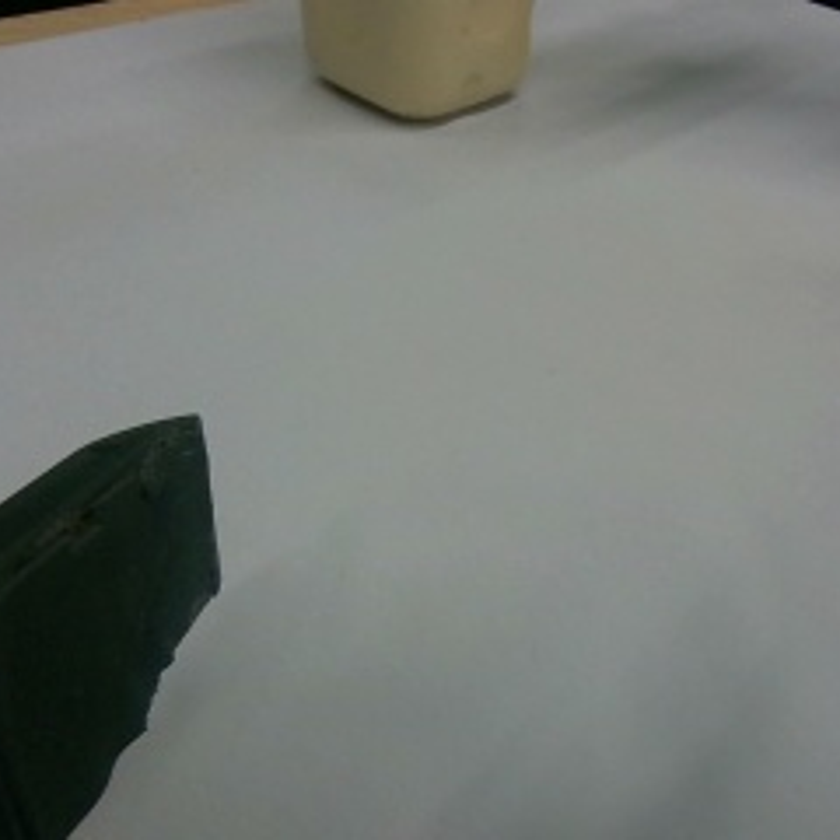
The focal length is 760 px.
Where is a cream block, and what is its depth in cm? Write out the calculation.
Position in the image: (428, 57)
Edges: (313, 59), (526, 59)
Apparent span = 526 - 313 = 213 px
Physical span ≈ 9.5 cm
Distance = focal length * physical span / apparent span = 760 * 9.5 / 213 = 33.9 cm
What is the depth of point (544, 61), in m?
0.404
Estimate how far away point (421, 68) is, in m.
0.312
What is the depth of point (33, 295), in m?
0.225
